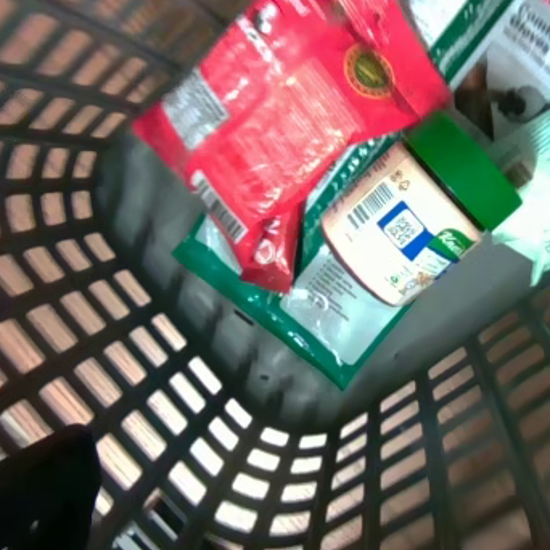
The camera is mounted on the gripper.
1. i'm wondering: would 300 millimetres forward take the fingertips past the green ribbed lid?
Yes.
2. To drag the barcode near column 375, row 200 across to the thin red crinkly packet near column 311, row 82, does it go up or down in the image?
up
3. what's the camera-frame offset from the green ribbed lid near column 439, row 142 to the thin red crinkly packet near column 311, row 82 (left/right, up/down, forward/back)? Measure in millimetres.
left by 60, up by 36, forward by 25
